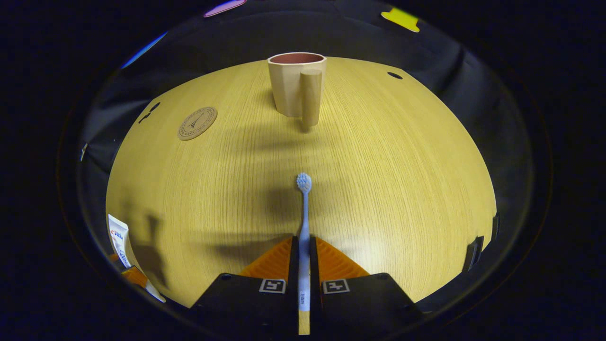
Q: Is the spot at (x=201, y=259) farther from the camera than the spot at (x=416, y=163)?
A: No
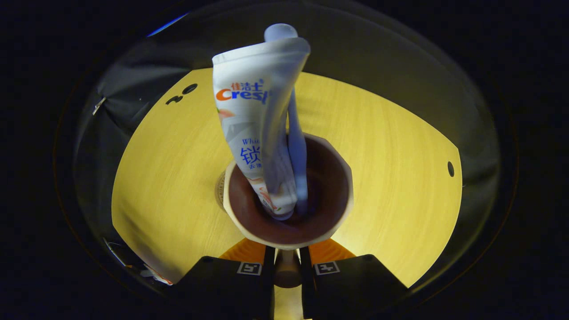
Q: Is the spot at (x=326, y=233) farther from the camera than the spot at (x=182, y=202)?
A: No
